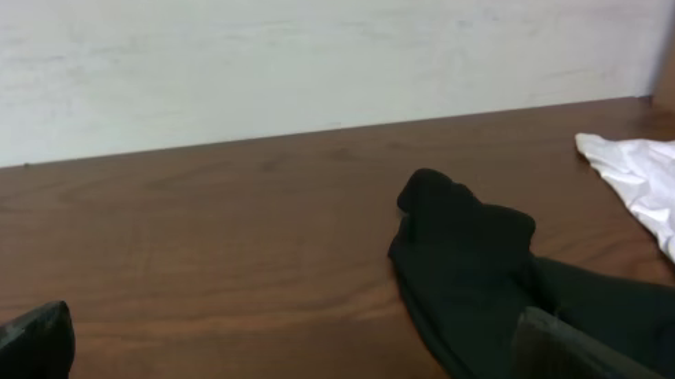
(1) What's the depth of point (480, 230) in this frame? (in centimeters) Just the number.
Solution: 37.2
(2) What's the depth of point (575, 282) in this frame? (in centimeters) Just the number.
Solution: 29.5
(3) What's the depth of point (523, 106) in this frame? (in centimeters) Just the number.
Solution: 66.4
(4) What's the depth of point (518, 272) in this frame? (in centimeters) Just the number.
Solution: 33.6
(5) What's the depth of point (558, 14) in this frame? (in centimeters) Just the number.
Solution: 60.5
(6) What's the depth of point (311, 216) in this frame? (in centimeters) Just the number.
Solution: 44.9
